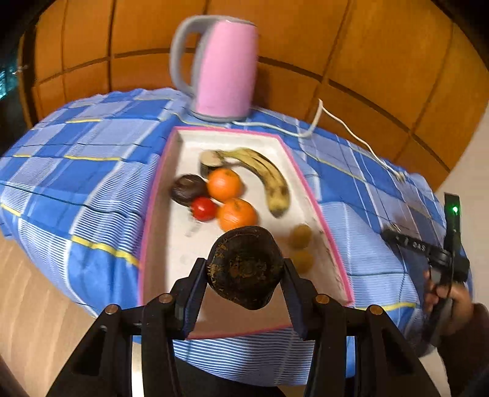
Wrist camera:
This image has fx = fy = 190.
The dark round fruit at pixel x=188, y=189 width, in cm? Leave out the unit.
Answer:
4.3
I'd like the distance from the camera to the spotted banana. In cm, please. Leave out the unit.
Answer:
24.1
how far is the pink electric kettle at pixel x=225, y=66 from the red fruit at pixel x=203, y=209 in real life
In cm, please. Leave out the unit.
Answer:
28.9
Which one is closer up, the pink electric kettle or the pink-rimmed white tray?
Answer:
pink-rimmed white tray
